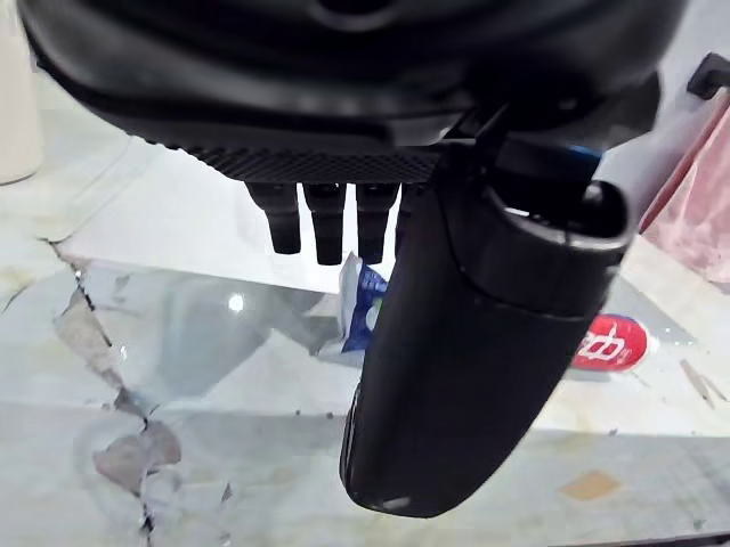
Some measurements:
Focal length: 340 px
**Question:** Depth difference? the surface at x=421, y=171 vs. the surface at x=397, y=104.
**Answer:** 21 millimetres

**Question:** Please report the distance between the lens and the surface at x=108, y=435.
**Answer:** 109 millimetres

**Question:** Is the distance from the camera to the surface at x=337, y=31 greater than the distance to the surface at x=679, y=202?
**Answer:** no

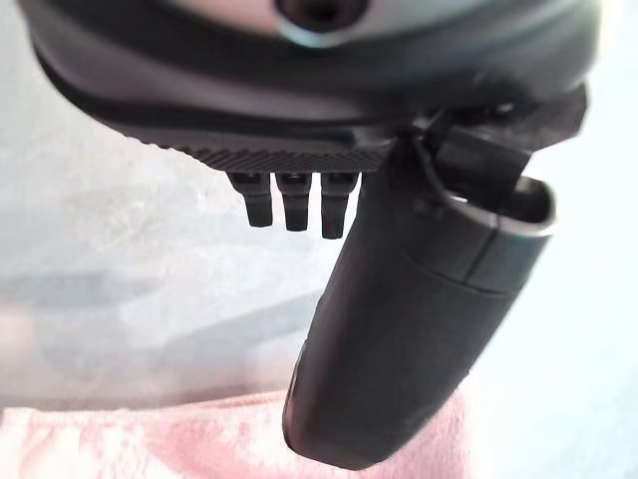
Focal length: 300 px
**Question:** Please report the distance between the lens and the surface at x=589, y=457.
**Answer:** 238 millimetres

